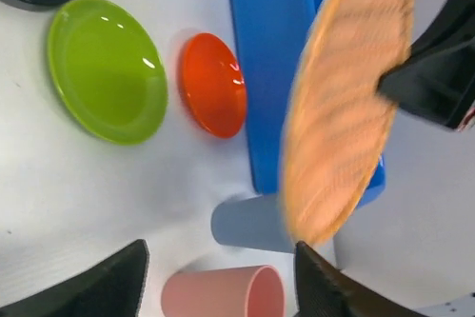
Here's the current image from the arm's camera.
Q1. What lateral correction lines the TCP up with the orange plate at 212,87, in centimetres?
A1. Just about 2.8cm to the left.

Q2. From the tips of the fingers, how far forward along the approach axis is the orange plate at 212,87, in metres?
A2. 0.400m from the fingertips.

